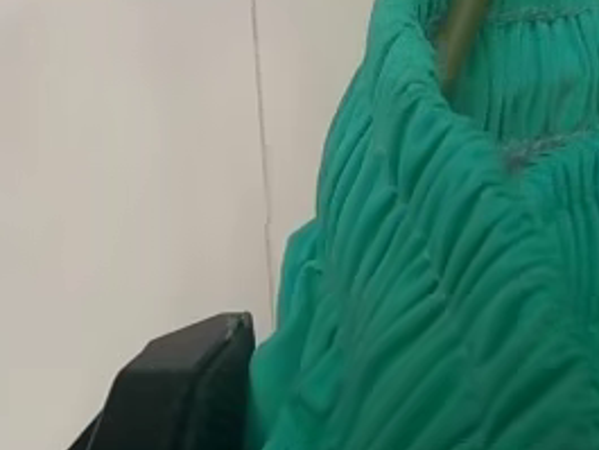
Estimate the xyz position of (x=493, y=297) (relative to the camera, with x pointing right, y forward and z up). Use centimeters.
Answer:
(1.5, 6.8, -0.6)

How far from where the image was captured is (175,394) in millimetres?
72

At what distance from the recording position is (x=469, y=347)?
67mm

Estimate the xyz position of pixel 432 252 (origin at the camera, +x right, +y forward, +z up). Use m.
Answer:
(0.011, 0.076, -0.002)

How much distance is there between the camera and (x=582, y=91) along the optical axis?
0.122 m

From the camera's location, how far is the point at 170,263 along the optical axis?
0.300 meters

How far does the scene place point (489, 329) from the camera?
0.218ft

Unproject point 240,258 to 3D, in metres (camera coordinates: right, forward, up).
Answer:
(-0.019, 0.285, -0.011)

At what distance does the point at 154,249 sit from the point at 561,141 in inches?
8.25

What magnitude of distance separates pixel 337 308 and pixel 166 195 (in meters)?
0.231

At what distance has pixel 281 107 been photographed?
0.294 meters

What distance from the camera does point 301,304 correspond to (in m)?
0.094

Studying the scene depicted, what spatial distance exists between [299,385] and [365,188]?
20 millimetres

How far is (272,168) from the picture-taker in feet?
0.947

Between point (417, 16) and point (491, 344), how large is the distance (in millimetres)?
52

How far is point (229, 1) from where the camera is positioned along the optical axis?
323mm
